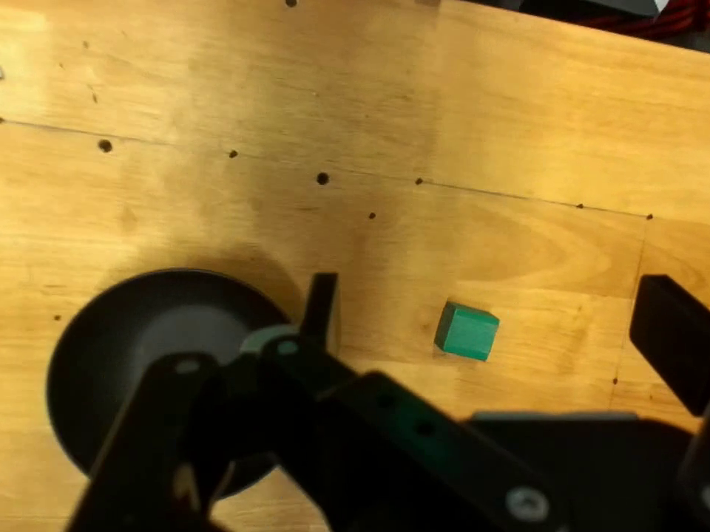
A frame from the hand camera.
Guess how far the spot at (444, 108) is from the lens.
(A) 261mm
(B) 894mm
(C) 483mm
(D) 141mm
C
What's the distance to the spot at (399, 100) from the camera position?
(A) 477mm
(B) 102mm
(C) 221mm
A
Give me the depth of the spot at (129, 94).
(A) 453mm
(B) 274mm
A
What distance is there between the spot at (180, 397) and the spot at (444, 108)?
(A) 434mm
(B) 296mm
A
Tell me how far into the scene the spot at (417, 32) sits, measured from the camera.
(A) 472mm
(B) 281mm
A
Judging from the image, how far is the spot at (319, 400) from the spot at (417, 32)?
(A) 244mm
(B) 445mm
B
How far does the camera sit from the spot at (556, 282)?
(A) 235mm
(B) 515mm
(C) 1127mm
B
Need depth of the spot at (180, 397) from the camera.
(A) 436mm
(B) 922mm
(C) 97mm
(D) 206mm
C
